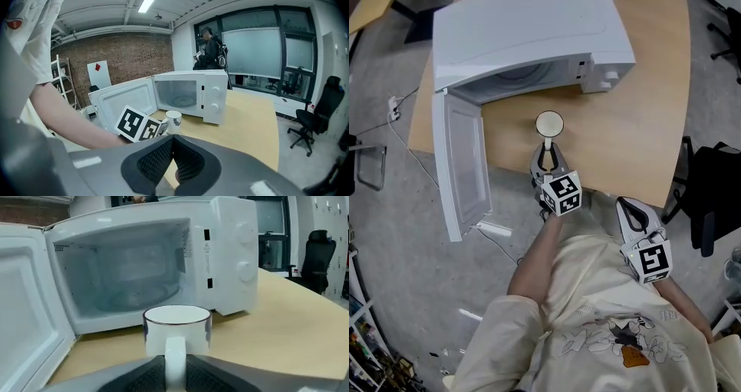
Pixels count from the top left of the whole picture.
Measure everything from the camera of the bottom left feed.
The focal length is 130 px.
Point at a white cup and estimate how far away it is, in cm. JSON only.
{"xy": [178, 327], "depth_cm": 11.6}
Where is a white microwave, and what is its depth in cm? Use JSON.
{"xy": [151, 266], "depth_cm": 50.8}
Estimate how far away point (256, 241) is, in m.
0.231
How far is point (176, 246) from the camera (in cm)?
38.7
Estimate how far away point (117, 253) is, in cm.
47.5
